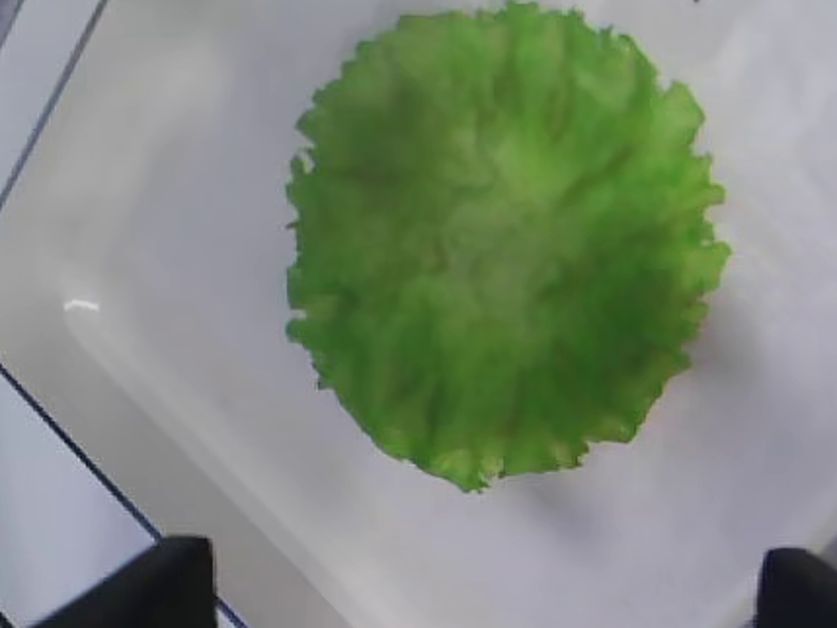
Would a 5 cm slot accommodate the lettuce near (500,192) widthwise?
no

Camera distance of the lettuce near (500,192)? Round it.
23 cm.

